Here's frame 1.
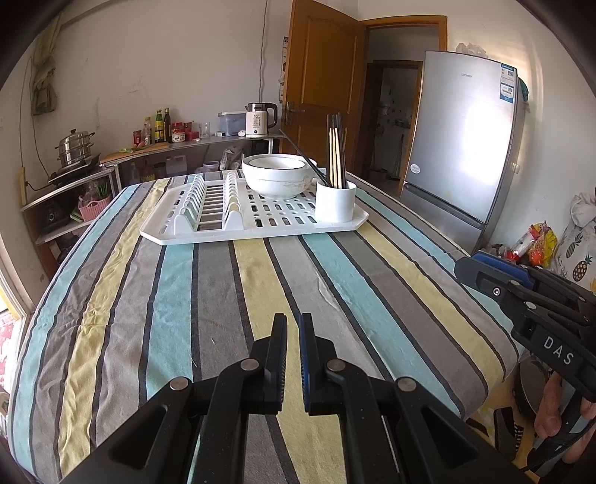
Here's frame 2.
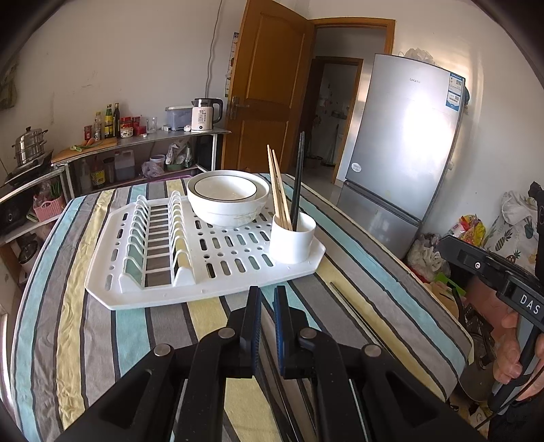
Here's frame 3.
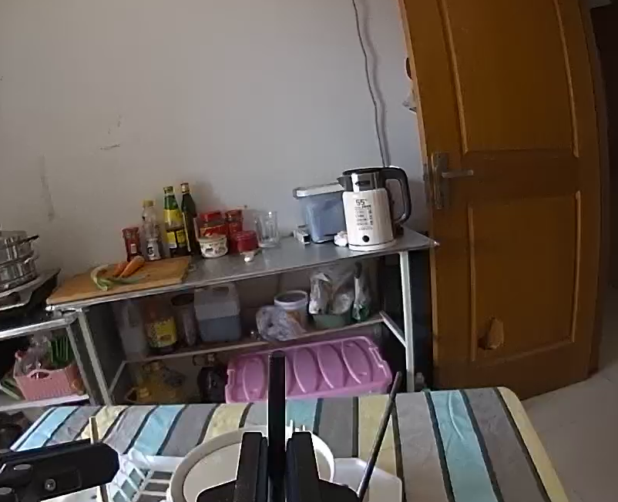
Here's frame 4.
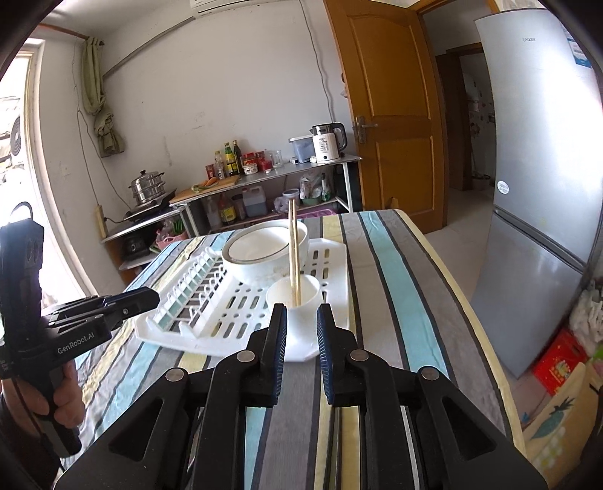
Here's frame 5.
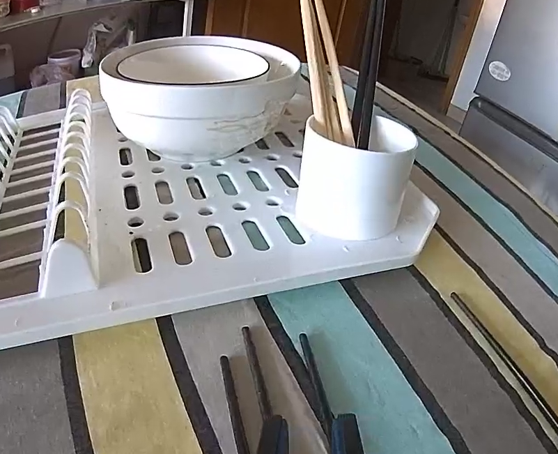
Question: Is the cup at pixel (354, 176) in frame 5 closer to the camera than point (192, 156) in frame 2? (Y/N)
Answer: Y

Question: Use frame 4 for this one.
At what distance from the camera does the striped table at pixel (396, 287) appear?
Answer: 346 mm

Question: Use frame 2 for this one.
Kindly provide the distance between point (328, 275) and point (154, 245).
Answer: 302 mm

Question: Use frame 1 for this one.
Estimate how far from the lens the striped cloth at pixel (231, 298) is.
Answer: 238 mm

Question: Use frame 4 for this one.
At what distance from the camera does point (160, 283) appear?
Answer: 501 mm

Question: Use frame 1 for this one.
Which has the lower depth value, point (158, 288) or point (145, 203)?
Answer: Point (158, 288)

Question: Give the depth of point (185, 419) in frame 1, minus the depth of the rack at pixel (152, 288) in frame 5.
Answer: -159 mm

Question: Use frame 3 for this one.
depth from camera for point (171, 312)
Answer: 1683 mm

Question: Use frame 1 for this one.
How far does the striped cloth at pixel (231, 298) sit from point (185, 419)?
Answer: 188 mm

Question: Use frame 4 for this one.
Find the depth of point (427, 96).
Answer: 1223 mm

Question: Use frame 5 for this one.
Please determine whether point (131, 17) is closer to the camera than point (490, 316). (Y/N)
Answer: N

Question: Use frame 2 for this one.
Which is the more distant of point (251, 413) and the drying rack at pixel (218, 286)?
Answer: The drying rack at pixel (218, 286)

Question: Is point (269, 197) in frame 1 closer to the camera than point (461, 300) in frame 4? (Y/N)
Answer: N

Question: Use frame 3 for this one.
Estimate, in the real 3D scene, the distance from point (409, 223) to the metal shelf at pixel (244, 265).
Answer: 573 mm

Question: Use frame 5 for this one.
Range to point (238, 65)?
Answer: 350 mm

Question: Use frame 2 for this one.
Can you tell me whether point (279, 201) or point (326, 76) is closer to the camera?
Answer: Point (279, 201)

